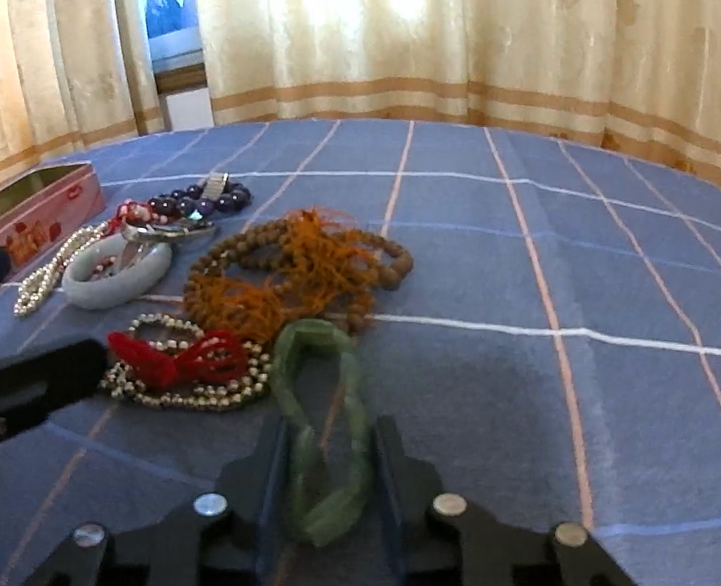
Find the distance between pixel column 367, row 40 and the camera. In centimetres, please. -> 69.2 cm
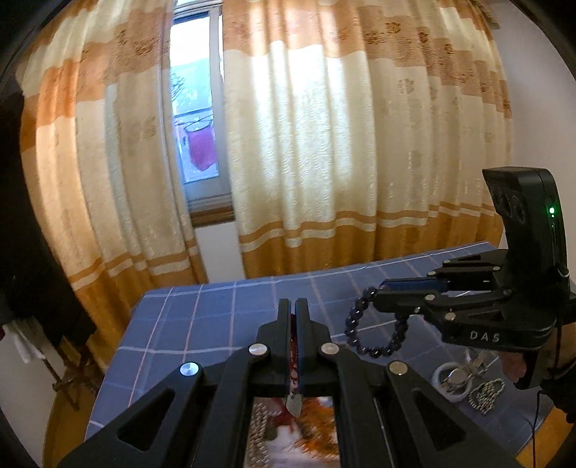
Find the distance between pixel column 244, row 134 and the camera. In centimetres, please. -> 64.7 cm
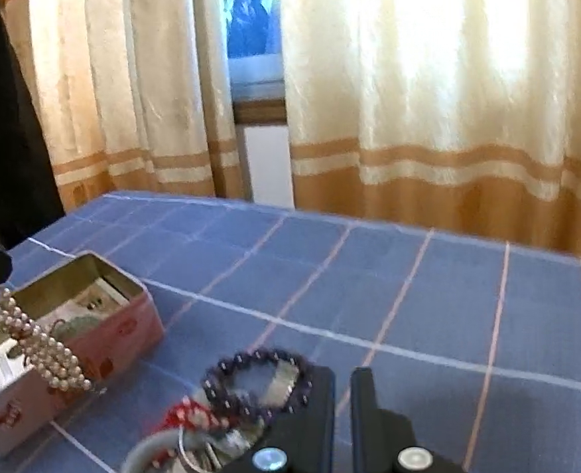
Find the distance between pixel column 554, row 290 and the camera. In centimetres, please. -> 32.7 cm
